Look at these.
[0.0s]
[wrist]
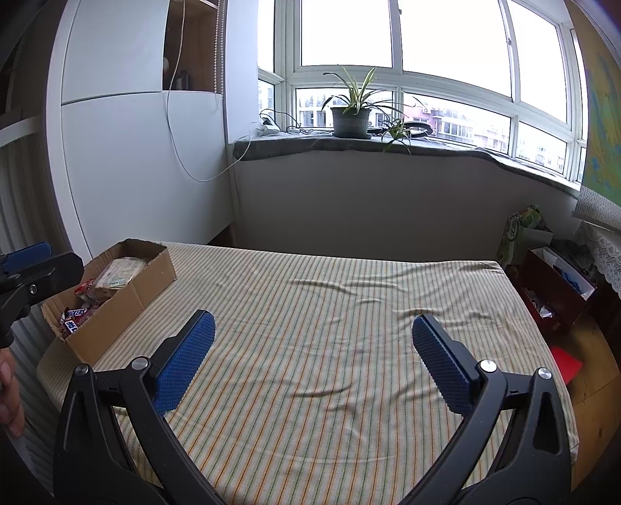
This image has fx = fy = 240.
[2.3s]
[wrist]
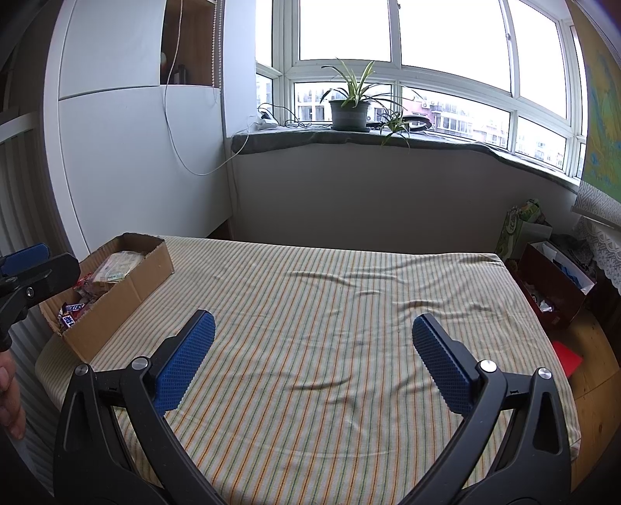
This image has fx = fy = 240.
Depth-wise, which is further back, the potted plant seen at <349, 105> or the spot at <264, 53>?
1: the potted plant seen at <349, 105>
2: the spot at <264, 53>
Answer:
2: the spot at <264, 53>
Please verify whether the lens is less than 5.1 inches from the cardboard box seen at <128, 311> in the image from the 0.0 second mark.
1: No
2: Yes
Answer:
1: No
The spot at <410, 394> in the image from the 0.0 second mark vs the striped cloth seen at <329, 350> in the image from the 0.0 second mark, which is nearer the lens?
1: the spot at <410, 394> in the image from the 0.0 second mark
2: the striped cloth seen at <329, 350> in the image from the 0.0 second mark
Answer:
1: the spot at <410, 394> in the image from the 0.0 second mark
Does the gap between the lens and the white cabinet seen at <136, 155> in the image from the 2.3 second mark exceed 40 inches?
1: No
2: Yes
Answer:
1: No
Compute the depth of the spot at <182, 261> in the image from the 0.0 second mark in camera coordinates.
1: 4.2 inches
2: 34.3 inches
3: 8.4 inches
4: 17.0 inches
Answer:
4: 17.0 inches
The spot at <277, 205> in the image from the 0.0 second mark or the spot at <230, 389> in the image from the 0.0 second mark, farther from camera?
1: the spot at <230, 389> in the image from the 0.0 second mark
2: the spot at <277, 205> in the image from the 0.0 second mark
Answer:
2: the spot at <277, 205> in the image from the 0.0 second mark
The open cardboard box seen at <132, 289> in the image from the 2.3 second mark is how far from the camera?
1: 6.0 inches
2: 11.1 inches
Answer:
2: 11.1 inches
